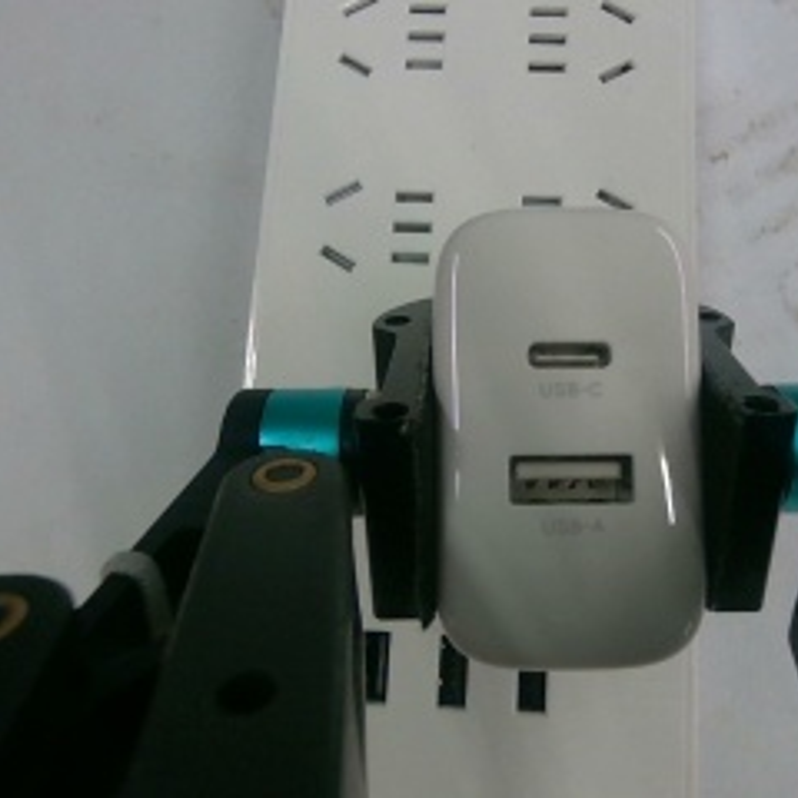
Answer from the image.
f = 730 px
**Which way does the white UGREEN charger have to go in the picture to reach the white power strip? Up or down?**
up

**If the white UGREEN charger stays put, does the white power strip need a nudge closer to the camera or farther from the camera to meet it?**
closer

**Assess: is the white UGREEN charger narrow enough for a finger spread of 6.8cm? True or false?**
true

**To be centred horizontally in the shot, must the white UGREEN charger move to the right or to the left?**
left

